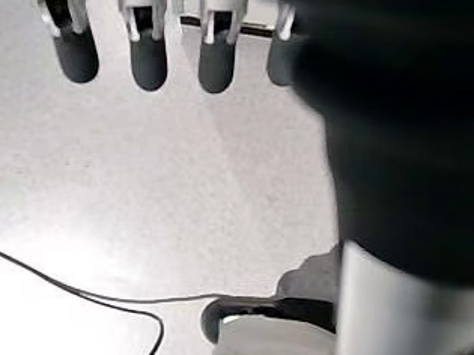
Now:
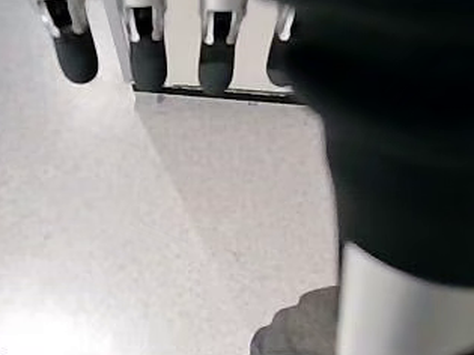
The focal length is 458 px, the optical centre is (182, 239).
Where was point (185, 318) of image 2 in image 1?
[215, 254]
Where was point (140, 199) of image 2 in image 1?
[181, 134]
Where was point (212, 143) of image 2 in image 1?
[258, 83]
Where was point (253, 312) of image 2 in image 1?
[282, 254]
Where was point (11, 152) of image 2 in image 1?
[56, 77]
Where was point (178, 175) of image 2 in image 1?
[220, 113]
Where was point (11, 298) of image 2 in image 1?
[51, 220]
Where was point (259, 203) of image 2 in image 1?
[299, 148]
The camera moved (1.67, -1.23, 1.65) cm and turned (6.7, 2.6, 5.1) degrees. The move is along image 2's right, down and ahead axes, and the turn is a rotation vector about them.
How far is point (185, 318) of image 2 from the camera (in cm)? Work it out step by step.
Same point in image 1: (215, 254)
Lens distortion: small
Corrected for the turn = (215, 254) rotated by (-6.7, -2.6, -5.1) degrees = (198, 306)
Disparity in x = 198 - 185 = 13 px
Pixels from centre = 198 - 182 = 16 px
Depth = (focal length × move right - pixels from centre × move ahead) / disparity = (458 × 1.67 - 16 × 1.65) / 13 = (764.86 - 26.4) / 13 = 738.46 / 13 = 56.8 cm
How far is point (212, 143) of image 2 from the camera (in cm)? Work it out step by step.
Same point in image 1: (258, 83)
Lens distortion: small
Corrected for the turn = (258, 83) rotated by (-6.7, -2.6, -5.1) degrees = (223, 136)
Disparity in x = 223 - 212 = 11 px
Pixels from centre = 223 - 182 = 41 px
Depth = (focal length × move right - pixels from centre × move ahead) / disparity = (458 × 1.67 - 41 × 1.65) / 11 = (764.86 - 67.65) / 11 = 697.21 / 11 = 63.4 cm
